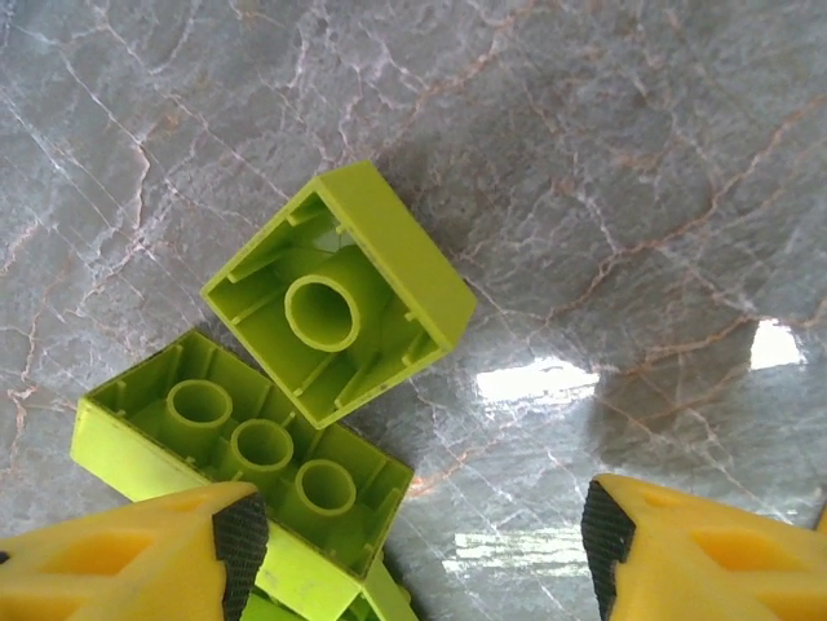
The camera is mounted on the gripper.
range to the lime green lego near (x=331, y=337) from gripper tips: 0.03 m.
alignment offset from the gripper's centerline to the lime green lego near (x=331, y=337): 0.02 m left, 0.03 m up.
